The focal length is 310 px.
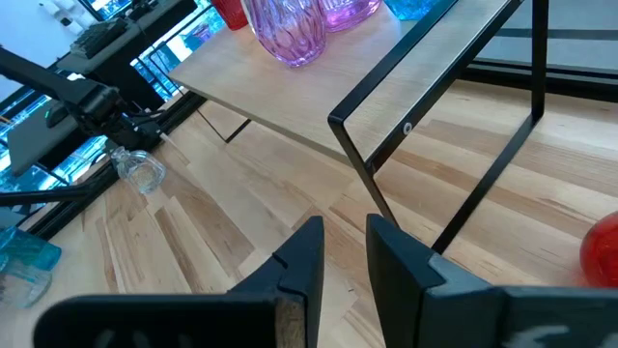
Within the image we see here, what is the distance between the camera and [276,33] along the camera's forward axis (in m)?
0.248

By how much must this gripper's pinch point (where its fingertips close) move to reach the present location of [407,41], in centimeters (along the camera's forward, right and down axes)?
(5.2, 3.7, -8.7)

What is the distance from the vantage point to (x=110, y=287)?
44.3 cm

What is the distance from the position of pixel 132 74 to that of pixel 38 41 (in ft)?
7.446

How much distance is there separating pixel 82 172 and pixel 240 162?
545mm

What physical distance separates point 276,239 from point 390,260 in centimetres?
29.6

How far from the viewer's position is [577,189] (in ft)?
0.820

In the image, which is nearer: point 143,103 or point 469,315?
point 469,315

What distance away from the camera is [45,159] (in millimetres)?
890

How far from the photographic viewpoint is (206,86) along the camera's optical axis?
356 mm

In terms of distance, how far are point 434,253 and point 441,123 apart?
12.54 inches

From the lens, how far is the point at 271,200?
407 mm

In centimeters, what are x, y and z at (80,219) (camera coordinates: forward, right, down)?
(62.4, -47.2, 9.1)

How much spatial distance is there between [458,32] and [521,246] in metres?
0.169

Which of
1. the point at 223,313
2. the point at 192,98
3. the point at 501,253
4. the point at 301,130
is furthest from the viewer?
the point at 192,98

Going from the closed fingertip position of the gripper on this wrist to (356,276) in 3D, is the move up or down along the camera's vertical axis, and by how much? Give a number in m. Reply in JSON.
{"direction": "down", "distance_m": 0.076}

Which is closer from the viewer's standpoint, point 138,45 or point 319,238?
point 319,238

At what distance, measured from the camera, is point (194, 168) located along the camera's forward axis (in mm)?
549

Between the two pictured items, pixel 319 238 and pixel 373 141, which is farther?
pixel 373 141

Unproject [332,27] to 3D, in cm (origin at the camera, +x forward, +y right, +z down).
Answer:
(28.4, 1.6, -13.3)

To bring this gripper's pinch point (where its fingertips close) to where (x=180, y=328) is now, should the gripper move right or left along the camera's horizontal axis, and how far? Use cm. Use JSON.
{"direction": "left", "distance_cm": 2.6}

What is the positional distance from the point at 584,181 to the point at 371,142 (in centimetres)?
20.3

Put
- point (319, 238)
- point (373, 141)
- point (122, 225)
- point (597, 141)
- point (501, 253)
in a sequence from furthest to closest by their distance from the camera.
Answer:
1. point (122, 225)
2. point (597, 141)
3. point (501, 253)
4. point (373, 141)
5. point (319, 238)

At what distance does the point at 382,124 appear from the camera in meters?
0.182

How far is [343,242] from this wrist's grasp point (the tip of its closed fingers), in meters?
0.217

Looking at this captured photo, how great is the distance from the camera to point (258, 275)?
2.53 inches

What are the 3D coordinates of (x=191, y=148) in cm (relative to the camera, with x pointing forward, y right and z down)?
(60.1, -23.7, -5.0)
